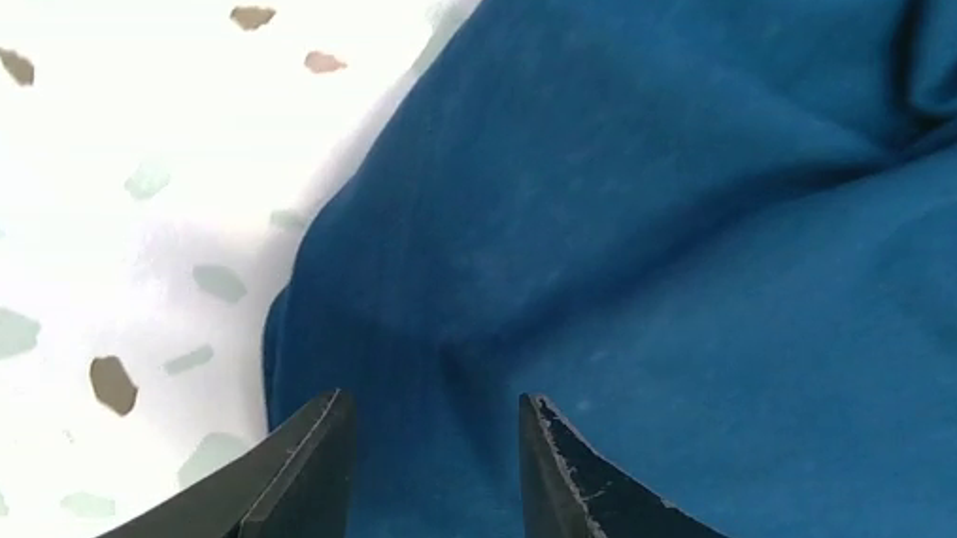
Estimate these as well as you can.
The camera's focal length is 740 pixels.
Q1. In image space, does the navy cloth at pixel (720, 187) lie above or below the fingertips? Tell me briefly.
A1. The navy cloth at pixel (720, 187) appears above the fingertips in the photo.

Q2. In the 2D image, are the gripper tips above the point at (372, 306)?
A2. No.

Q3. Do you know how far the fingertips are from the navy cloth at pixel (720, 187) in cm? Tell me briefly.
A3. The navy cloth at pixel (720, 187) is located 10 cm from the end effector's fingertips.

